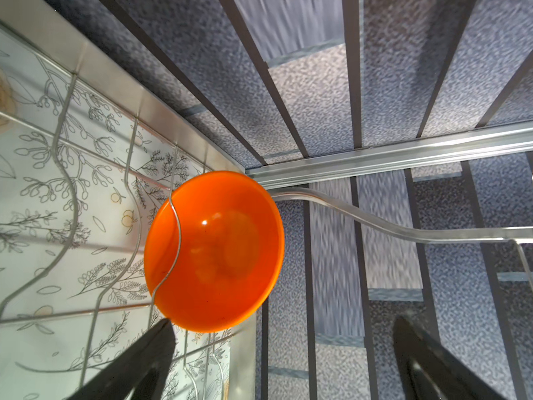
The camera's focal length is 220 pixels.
**Which way, and how far, should the hand shift sideways to be centered on the orange bowl at (220,282)?**
About 0.052 metres to the left.

**Tell me whether the jaws would still fall short of the orange bowl at (220,282) once pushed 0.056 metres along their axis.**
Yes

